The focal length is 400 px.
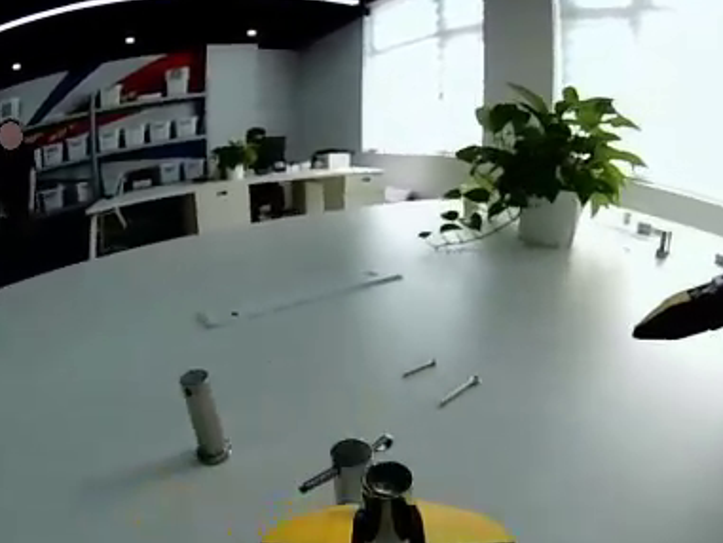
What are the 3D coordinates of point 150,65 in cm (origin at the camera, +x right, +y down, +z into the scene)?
(-280.2, -286.4, 436.9)

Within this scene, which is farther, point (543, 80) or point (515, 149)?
point (543, 80)

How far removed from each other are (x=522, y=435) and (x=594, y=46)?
279.8 cm

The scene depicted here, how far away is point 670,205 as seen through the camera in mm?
1815

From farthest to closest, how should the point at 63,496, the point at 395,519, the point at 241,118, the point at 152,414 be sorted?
the point at 241,118
the point at 152,414
the point at 63,496
the point at 395,519

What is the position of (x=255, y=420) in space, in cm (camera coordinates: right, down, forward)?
(-8.3, 11.2, 28.5)

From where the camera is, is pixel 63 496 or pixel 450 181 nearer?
pixel 63 496

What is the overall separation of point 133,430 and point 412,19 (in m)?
4.20

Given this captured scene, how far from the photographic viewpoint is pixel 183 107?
463.8 centimetres

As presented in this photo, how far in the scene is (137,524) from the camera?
0.592 ft

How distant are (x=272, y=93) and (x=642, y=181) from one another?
15.820 ft

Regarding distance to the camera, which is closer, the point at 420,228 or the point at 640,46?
the point at 420,228

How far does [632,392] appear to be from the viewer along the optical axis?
29.7 cm

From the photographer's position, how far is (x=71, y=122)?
12.834ft

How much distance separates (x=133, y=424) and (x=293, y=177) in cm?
312.0

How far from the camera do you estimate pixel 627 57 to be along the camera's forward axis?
1.87m

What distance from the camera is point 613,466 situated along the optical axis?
216mm

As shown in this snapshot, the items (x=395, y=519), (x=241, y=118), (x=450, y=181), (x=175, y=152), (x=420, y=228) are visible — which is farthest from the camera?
(x=241, y=118)

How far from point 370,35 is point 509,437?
4.71m

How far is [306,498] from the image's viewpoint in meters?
0.21

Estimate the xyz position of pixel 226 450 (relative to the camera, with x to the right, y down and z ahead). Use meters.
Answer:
(-0.095, 0.120, 0.246)

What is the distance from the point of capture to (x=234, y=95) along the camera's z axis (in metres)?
4.98

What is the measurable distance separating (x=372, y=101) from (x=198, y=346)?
4271 millimetres
